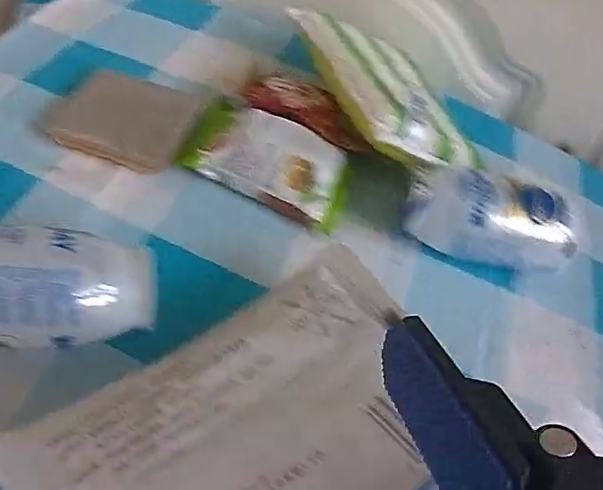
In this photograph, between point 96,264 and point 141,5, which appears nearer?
point 96,264

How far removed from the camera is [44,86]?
0.271 metres

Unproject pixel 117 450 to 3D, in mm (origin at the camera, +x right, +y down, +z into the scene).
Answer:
(-48, 59, 143)

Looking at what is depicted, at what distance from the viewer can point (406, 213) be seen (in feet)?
0.818

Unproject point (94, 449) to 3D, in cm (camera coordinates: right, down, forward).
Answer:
(-5.4, 5.9, 14.2)

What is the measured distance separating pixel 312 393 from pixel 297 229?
10.3cm

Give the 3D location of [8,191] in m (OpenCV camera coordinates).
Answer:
(-0.127, -0.021, 0.220)

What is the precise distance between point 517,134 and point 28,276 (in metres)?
0.330

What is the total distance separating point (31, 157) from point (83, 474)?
0.160m

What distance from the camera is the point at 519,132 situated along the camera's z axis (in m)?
0.372

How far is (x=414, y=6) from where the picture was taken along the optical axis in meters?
0.345

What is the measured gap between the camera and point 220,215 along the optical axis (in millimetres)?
248

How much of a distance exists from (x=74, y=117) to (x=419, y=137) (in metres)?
0.166

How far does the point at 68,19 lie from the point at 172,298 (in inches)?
8.66

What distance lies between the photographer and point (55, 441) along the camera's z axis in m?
0.142

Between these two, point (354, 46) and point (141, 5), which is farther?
point (141, 5)

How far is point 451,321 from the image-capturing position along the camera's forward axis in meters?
0.247

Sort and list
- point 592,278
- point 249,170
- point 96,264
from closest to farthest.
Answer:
point 96,264
point 249,170
point 592,278

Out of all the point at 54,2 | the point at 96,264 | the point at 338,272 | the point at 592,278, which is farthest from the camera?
the point at 54,2

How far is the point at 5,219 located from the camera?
211 mm

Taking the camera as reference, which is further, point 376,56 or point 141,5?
point 141,5

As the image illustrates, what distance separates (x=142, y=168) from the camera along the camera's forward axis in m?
0.247

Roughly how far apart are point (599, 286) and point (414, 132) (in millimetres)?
150
